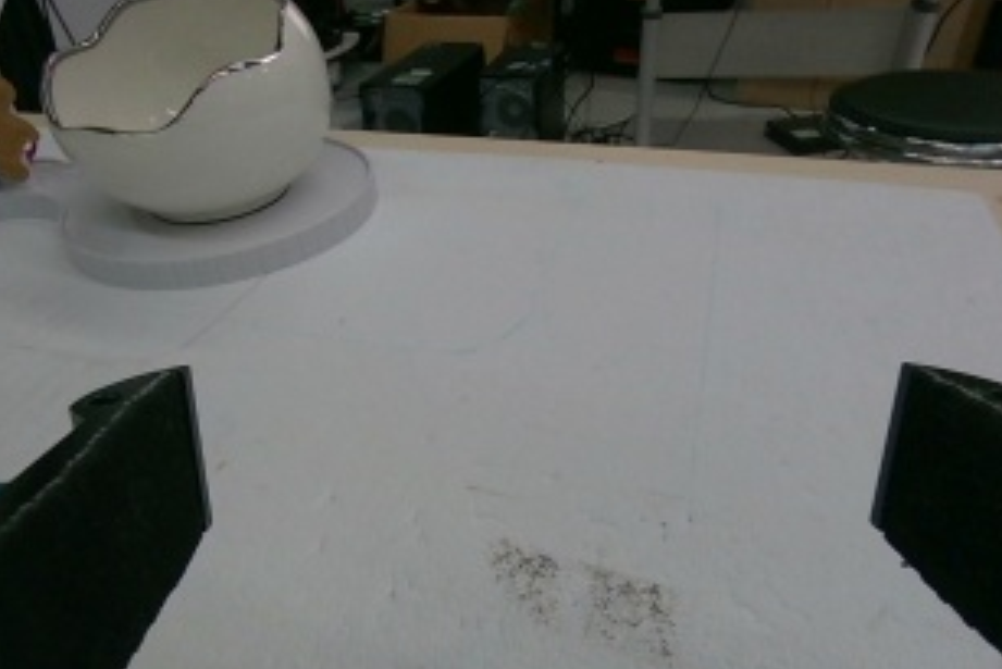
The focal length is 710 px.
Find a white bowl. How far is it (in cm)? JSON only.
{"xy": [158, 89], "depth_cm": 38.5}
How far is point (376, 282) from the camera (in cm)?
32.6
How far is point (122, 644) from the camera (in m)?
0.072
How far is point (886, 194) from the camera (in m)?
0.364
